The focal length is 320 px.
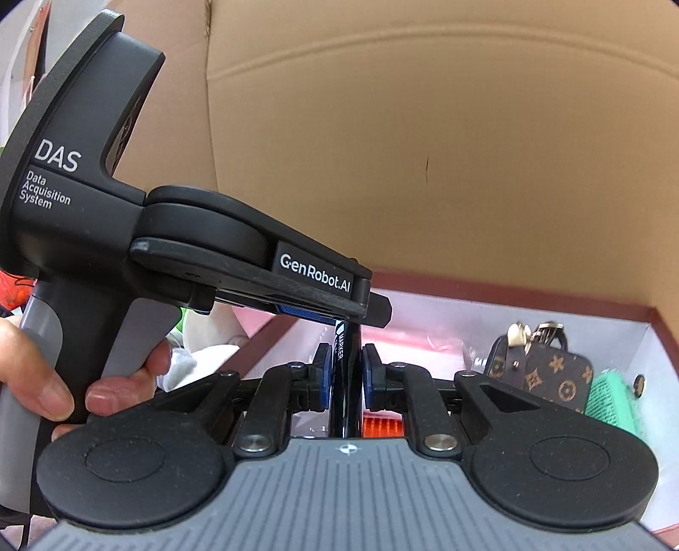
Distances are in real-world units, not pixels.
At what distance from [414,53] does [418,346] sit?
0.220m

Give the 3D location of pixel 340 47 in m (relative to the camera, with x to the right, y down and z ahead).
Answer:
(-0.006, -0.175, 0.194)

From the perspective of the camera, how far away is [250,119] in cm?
25.0

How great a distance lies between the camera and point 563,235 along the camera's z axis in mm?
188

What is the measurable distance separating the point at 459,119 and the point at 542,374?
0.564 feet

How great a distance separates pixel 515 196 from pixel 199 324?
0.283 metres

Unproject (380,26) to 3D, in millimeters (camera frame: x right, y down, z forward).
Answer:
(23, -184, 176)

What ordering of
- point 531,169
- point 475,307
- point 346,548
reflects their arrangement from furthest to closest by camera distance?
point 475,307, point 531,169, point 346,548

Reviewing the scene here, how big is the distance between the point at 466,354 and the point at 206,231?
0.695ft

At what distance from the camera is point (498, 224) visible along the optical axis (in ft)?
0.675

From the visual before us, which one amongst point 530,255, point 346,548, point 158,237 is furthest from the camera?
point 530,255

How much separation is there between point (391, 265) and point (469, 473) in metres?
0.212

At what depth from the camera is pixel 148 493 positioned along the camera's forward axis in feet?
0.121

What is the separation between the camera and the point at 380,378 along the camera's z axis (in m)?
0.099

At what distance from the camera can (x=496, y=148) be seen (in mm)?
185

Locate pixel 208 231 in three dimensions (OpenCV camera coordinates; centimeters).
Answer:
(-3.4, -1.1, 7.2)

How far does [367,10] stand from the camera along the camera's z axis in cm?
17.4

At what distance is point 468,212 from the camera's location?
0.212 metres

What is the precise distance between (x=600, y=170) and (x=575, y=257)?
67 mm

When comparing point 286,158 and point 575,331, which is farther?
point 286,158

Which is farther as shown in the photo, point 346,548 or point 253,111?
point 253,111

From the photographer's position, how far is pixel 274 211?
0.916 ft

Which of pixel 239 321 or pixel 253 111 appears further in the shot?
pixel 239 321
